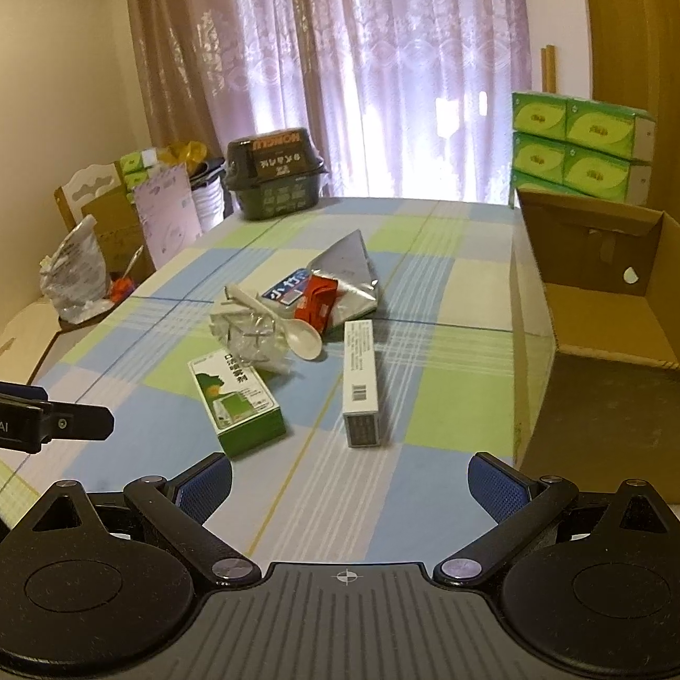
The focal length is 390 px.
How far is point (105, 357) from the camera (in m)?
0.45
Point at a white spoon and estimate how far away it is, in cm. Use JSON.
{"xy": [302, 338], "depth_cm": 41.0}
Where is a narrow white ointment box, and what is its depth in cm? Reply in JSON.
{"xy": [360, 409], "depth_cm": 28.7}
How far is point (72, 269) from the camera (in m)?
1.03
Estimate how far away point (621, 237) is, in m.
0.39
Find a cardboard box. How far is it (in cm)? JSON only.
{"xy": [540, 114], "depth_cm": 53.1}
